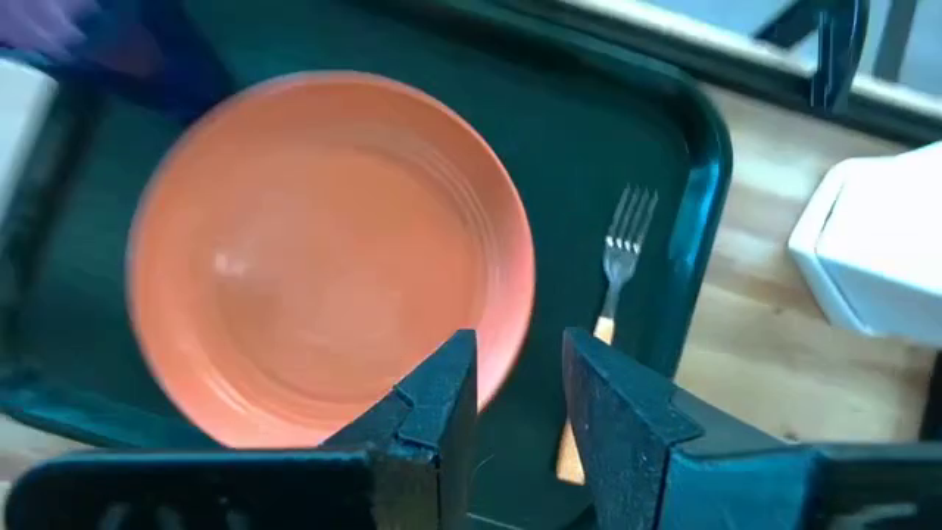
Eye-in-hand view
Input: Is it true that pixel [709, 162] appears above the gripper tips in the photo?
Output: yes
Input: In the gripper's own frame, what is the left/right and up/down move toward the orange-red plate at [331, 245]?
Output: left 0.112 m; down 0.045 m
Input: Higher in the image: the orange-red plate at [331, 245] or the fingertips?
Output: the orange-red plate at [331, 245]
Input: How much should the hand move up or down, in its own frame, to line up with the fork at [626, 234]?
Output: down 0.042 m
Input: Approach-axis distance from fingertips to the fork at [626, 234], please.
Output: 0.230 m
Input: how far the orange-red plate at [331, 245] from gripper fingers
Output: 0.247 m
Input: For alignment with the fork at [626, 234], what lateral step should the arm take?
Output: right 0.093 m
